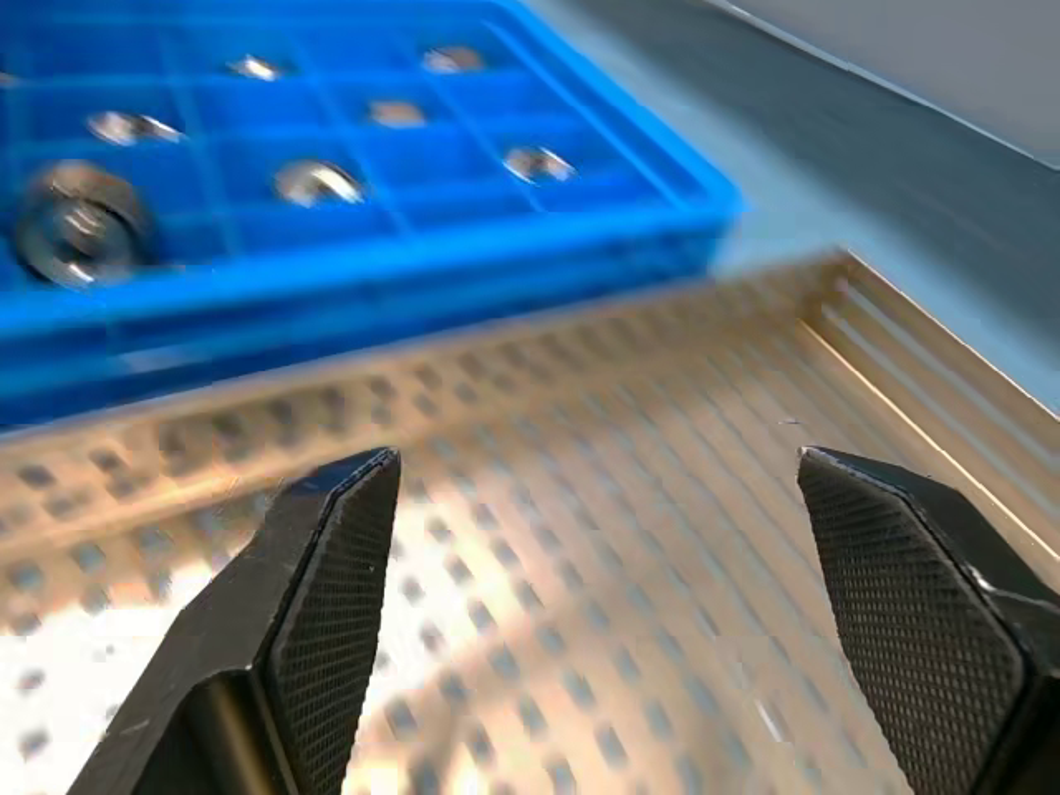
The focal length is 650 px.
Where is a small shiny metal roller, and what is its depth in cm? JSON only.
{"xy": [307, 183], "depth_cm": 25.1}
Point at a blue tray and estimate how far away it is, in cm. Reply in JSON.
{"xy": [282, 297], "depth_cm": 17.5}
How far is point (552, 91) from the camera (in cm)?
33.1
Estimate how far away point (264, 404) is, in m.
0.17
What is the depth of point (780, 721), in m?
0.17
